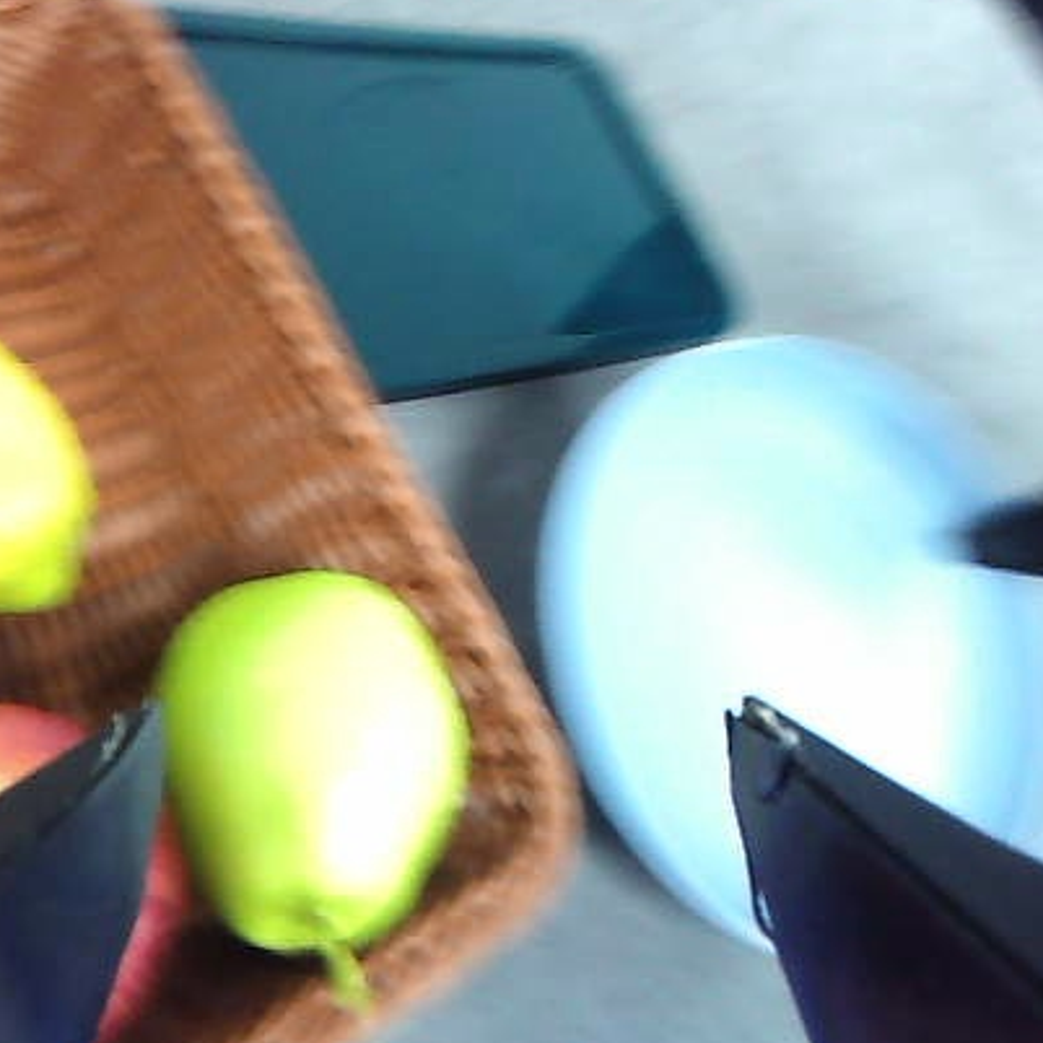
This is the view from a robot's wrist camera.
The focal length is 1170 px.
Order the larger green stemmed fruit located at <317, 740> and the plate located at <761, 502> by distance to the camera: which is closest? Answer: larger green stemmed fruit
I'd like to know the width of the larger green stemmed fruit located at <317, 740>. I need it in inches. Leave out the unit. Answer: 2.9
